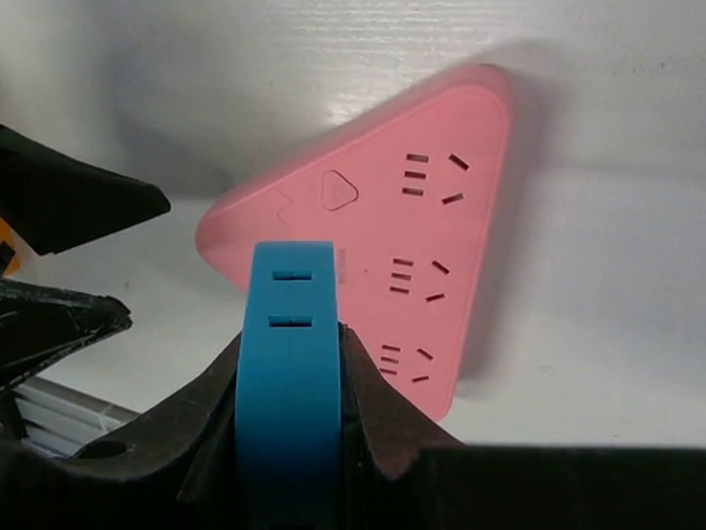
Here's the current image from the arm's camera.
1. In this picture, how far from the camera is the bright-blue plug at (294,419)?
9 cm.
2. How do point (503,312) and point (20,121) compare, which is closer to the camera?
Point (503,312).
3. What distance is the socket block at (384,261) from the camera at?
23 cm.
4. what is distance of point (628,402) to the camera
25 cm.
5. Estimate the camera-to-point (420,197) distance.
21 cm.
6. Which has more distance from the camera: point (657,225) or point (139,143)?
Point (139,143).
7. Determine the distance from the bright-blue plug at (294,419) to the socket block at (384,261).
14 cm.
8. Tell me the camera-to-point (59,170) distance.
25 cm.
